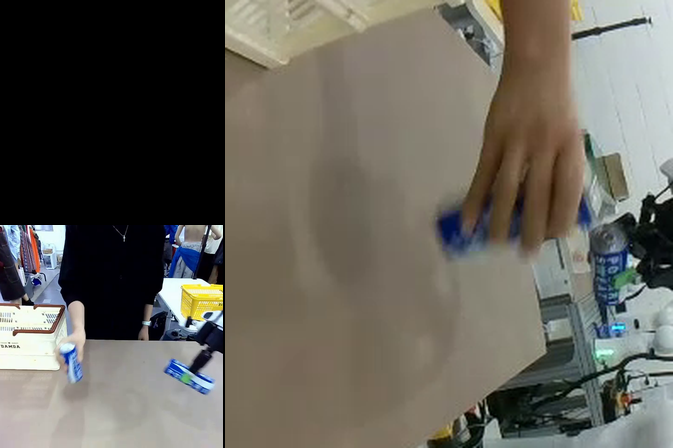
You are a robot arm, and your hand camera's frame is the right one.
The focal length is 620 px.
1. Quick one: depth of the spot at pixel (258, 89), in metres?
around 0.467 m
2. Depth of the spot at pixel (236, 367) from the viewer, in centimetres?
around 37.7 cm
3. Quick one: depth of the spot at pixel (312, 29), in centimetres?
around 43.7 cm
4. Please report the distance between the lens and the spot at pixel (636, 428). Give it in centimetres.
around 95.4 cm
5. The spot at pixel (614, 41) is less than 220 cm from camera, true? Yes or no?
no
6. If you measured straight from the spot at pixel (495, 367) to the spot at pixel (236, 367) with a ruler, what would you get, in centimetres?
around 55.2 cm
